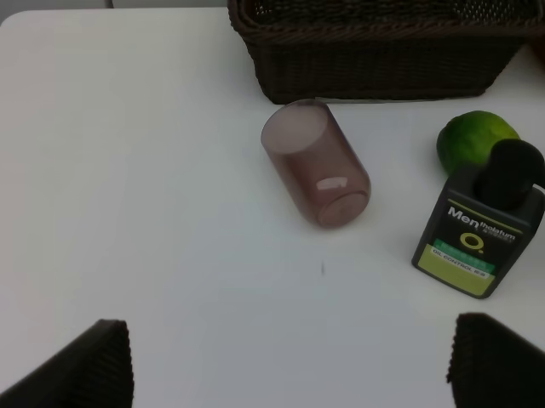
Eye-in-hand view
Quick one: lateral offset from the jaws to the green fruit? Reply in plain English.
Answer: 0.164 m to the right.
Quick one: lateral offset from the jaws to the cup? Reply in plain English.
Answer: 0.030 m to the right.
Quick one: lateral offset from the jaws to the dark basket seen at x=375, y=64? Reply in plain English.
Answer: 0.091 m to the right.
